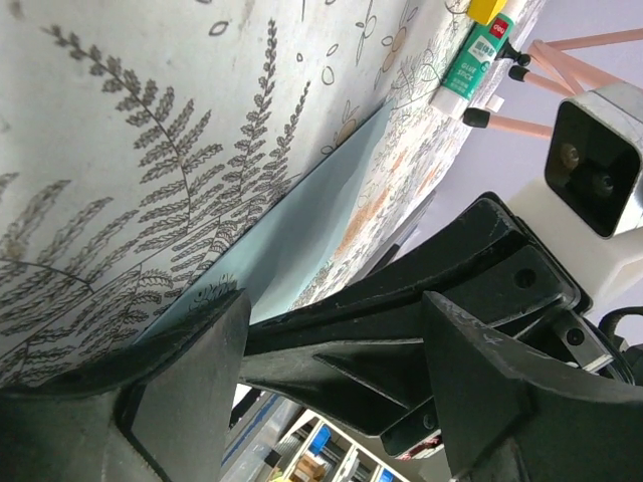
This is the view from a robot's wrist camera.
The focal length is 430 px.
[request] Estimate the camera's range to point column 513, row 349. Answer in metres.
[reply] Somewhere near 0.091m.
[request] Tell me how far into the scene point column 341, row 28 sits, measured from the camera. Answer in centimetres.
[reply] About 10.9cm from the camera.
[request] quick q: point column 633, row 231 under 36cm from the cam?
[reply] Yes.
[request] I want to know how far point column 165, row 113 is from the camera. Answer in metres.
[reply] Estimated at 0.073m.
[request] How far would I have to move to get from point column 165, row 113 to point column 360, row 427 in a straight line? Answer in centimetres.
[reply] Close to 14.7cm.
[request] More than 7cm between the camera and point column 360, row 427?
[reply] Yes.
